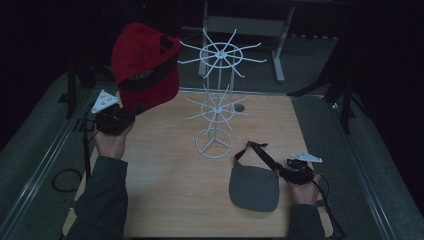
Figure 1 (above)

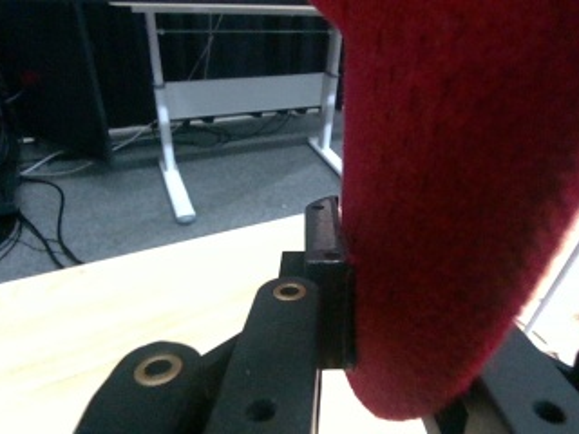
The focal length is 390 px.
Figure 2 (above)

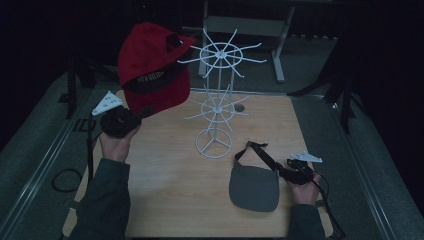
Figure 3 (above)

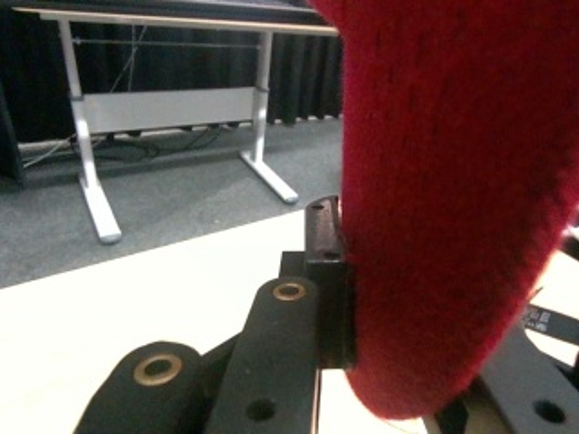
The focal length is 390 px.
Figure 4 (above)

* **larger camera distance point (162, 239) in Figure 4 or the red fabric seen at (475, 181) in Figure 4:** Point (162, 239) in Figure 4.
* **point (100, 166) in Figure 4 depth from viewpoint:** 1783 mm.
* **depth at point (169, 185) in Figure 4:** 1729 mm.
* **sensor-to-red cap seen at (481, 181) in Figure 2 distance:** 47 mm.
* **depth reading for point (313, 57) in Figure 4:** 2313 mm.
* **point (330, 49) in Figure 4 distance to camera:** 2354 mm.
